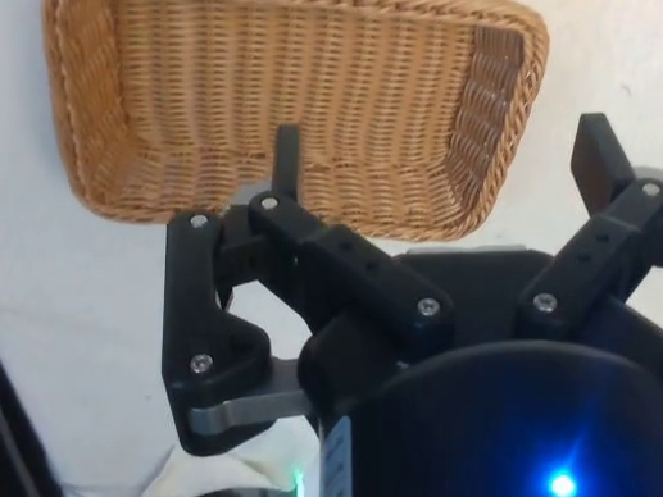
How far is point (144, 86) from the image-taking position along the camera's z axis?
53.1 centimetres

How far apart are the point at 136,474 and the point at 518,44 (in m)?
0.650

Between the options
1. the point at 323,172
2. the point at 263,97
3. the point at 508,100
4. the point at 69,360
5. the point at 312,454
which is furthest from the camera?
the point at 312,454

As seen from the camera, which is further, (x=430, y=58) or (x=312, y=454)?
(x=312, y=454)

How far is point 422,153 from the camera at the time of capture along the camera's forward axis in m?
0.589

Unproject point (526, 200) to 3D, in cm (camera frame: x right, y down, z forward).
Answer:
(16.1, -4.0, 64.3)

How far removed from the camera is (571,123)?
0.593m

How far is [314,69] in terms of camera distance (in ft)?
1.747

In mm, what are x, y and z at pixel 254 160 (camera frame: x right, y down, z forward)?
(-57, -65, 577)

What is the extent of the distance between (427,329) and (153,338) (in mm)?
633

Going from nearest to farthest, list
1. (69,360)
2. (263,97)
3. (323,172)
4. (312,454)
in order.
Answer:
(263,97), (323,172), (69,360), (312,454)

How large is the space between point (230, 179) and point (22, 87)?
15.4 centimetres

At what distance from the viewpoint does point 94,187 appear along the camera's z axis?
0.537 metres

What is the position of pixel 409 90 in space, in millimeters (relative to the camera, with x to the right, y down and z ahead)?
(55, -112, 549)

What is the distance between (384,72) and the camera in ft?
1.764

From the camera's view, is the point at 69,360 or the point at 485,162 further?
the point at 69,360

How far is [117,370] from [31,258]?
160mm

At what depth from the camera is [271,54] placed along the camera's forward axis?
0.522m

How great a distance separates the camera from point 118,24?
50.0 centimetres

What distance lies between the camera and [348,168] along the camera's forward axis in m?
0.590

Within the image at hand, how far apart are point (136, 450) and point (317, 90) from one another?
49.7 cm

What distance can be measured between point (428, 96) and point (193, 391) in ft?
1.467

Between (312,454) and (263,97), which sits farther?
(312,454)
